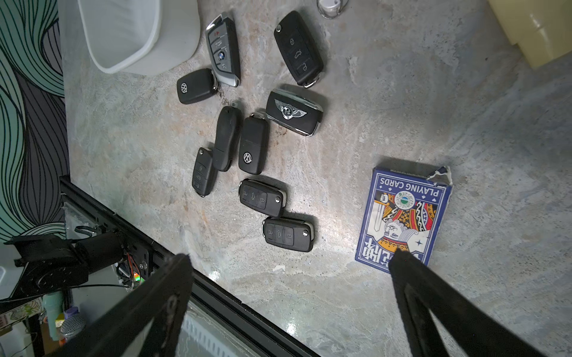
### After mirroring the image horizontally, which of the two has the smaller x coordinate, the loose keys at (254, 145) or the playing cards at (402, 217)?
The playing cards

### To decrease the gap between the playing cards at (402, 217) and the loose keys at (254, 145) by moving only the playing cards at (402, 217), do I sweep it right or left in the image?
Left

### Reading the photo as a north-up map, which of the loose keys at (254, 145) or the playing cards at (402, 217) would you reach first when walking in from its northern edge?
The loose keys

